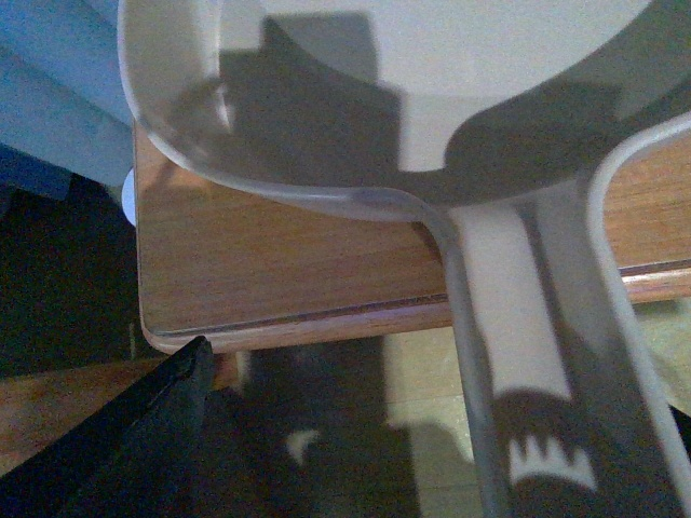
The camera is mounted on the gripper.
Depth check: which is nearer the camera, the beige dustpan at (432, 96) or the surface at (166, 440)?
The surface at (166, 440)
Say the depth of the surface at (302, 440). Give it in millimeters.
671 mm
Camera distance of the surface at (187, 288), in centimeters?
17.7 cm
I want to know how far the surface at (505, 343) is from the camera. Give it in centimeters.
8.7 cm
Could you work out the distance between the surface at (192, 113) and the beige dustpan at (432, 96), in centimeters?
9.2 cm
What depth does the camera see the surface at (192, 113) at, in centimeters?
16.6 cm
